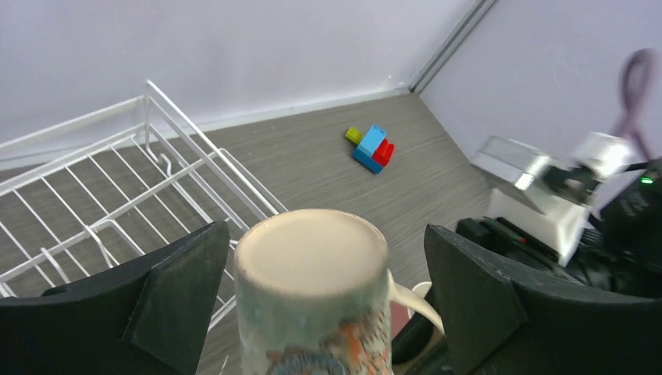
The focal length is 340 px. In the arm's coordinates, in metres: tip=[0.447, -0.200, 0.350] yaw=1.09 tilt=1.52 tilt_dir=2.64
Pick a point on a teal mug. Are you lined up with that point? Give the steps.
Teal mug: pixel (318, 288)
Spot straight below the gripper: (318, 236)
Gap right in the image ≈ -0.002 m
Gap up in the image ≈ -0.027 m
Image right, in the arm's axes = (cos(yaw), sin(yaw)) = (cos(1.09), sin(1.09)) = (0.462, 0.887)
Image up, in the arm's axes = (-sin(yaw), cos(yaw)) = (-0.887, 0.462)
Move = gap right · image right + gap up · image up = -0.002 · (0.462, 0.887) + (-0.027) · (-0.887, 0.462) = (0.023, -0.014) m
New position = tip + move = (0.447, -0.200) + (0.023, -0.014) = (0.470, -0.214) m
Length of the move = √(0.023² + (-0.014)²) = 0.027 m
Lined up (within 0.02 m)? 0.027 ≥ 0.02, so no
